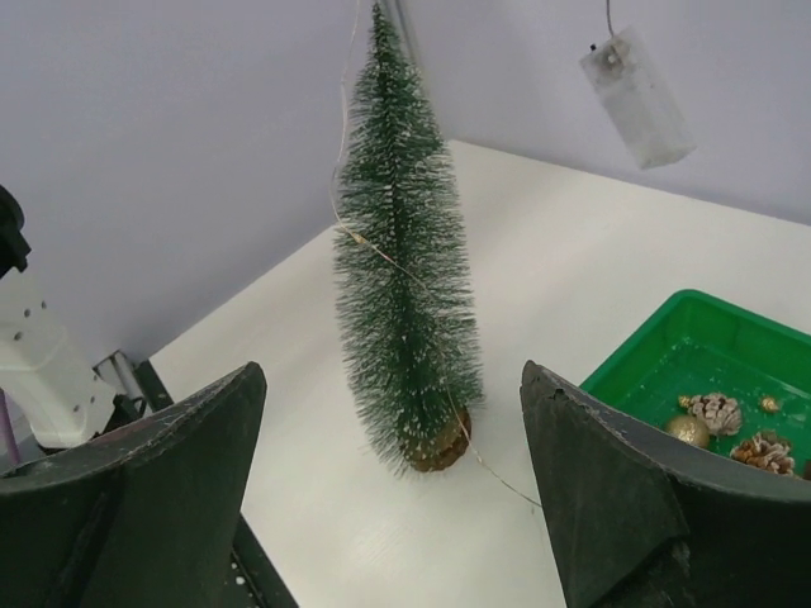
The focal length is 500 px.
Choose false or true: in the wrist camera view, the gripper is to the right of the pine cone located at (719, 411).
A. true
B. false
B
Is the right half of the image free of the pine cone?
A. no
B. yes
A
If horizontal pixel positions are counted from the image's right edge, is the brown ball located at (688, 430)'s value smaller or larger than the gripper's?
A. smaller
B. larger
A
